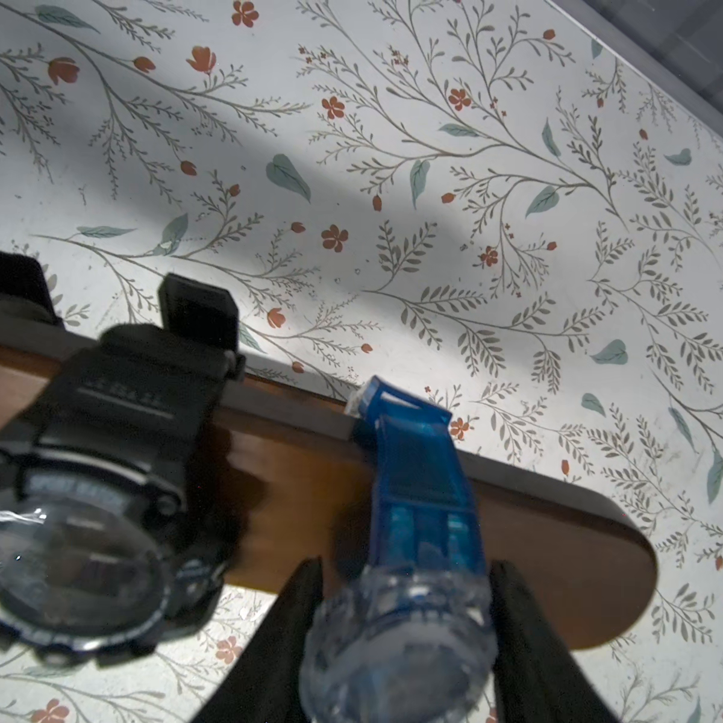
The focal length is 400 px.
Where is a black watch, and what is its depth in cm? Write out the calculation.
Location: (84, 533)
Edges: (37, 398), (222, 573)
Size in the image = √((222 − 37)² + (573 − 398)²) = 255 px
True size ≈ 4.7 cm
Depth = focal length × true size ÷ size in the image = 400 × 4.7 ÷ 255 = 7.4 cm
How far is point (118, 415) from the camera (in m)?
0.079
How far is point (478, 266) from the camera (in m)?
0.284
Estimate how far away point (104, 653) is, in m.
0.086
